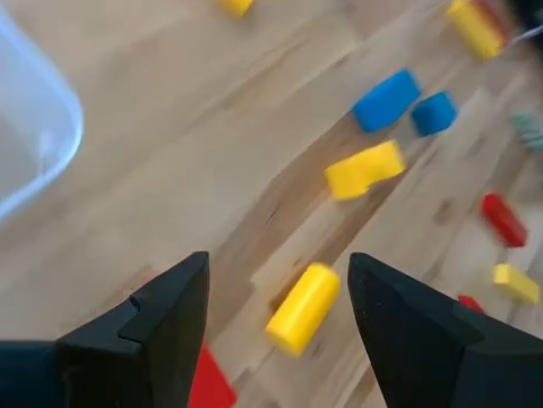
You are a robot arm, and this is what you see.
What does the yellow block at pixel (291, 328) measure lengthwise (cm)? Probably 6.7 cm.
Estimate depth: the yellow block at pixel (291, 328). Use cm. 24.9 cm or so.
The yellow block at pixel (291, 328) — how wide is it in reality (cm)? Maybe 2.9 cm.
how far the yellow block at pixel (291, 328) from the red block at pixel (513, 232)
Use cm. Approximately 34.8 cm.
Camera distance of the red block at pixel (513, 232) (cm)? 43.7 cm, roughly.
